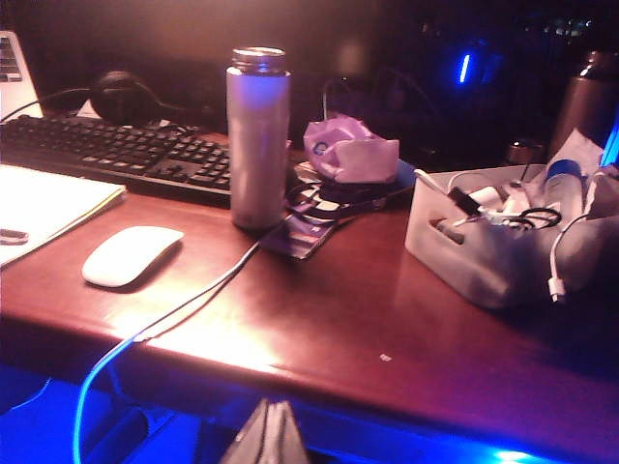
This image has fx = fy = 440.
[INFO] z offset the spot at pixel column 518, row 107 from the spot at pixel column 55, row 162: 15.0 inches
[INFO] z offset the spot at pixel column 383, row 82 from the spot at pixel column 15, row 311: 26.1 inches
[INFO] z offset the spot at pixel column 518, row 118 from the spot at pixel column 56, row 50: 5.4 inches
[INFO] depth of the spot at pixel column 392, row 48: 39.5 inches
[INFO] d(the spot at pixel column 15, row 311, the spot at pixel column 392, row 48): 35.6 inches
